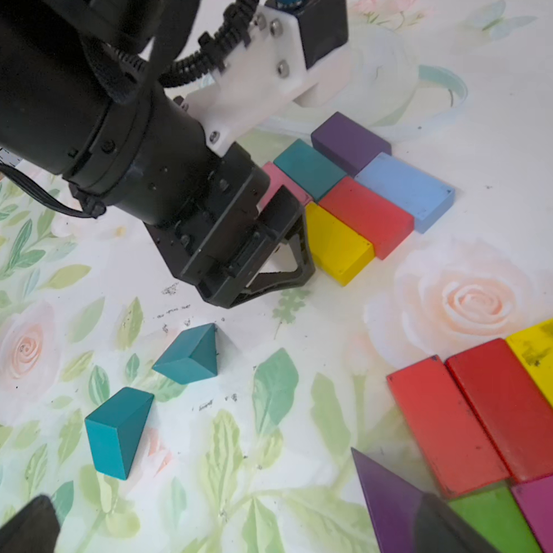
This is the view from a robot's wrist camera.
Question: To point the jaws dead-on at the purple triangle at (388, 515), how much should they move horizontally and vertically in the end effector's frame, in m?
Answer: right: 0.07 m / down: 0.07 m

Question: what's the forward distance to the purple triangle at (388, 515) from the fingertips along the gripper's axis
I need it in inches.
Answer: ~2 in

